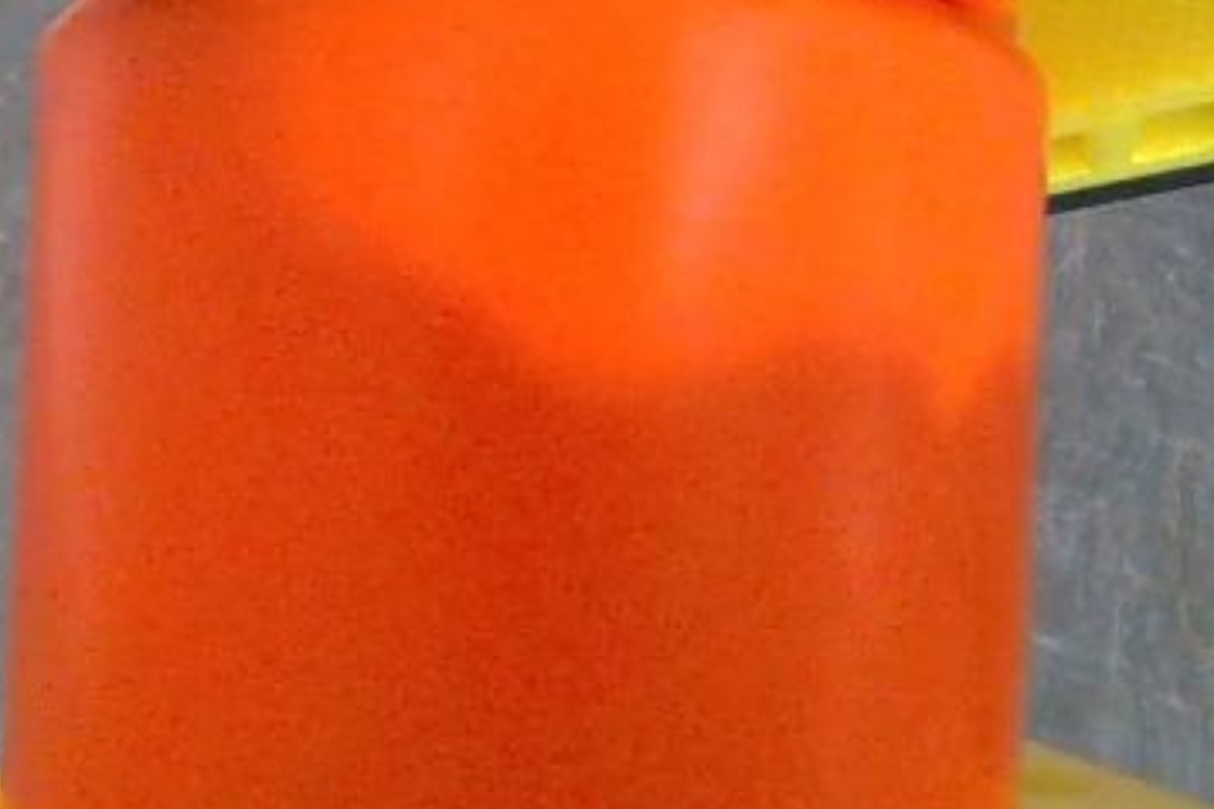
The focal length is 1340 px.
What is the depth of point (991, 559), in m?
0.062
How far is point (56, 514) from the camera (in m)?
0.063
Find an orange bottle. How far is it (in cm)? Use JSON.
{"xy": [542, 219], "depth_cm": 5.4}
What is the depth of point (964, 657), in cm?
6.1
